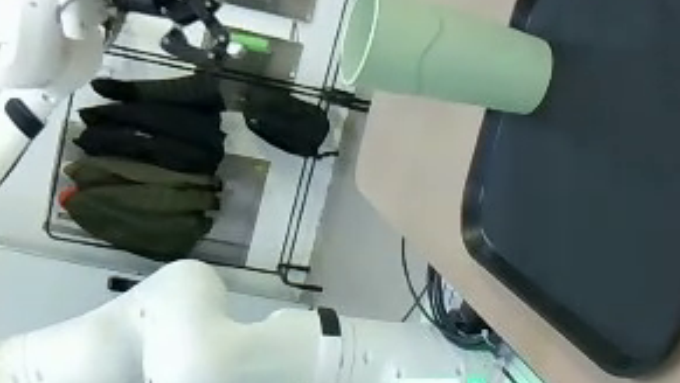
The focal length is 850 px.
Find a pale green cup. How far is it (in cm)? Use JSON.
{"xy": [405, 45], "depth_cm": 62.2}
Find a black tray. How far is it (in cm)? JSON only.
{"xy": [597, 204], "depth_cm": 57.6}
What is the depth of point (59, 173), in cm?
423.6
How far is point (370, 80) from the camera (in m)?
0.642
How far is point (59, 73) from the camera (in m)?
0.772
